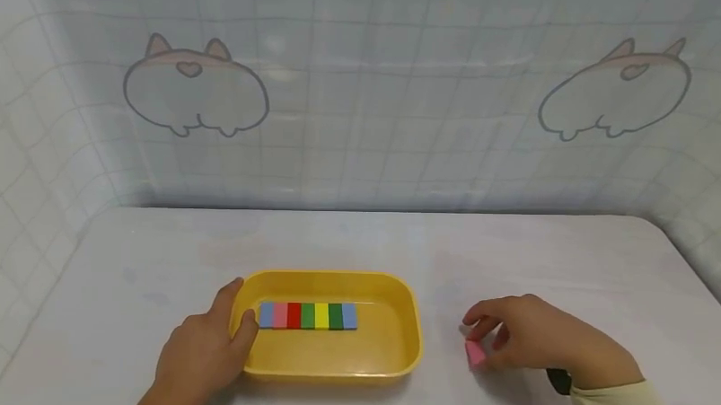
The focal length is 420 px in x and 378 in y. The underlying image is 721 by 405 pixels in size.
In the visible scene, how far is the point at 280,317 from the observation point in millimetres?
576

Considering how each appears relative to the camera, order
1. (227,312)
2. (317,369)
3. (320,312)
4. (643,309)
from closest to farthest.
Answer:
(227,312) < (317,369) < (320,312) < (643,309)

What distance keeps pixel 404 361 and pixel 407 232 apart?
10.44 inches

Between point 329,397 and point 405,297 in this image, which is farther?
point 405,297

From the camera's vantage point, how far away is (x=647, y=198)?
812 millimetres

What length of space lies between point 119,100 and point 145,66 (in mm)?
82

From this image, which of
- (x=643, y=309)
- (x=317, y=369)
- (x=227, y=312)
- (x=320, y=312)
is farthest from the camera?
(x=643, y=309)

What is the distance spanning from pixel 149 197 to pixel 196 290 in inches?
10.27

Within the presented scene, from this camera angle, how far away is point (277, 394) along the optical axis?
1.645ft

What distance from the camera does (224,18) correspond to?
50.7 cm

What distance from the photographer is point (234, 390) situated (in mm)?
496

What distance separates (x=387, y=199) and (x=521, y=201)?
0.246 meters

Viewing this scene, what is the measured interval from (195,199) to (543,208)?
0.645 meters

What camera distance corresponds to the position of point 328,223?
753 millimetres

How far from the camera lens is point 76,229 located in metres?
0.656

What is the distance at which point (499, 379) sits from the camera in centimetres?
55.1

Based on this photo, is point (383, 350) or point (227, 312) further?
point (383, 350)

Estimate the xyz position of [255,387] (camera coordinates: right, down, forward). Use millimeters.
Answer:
(-132, 259, 501)

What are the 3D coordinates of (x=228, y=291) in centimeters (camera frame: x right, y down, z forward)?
(-16.7, 12.5, 50.7)

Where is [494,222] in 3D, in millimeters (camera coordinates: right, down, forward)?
(237, 42, 783)

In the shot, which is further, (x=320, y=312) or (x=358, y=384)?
(x=320, y=312)

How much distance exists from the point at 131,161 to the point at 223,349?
42.4cm

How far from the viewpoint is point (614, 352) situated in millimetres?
450
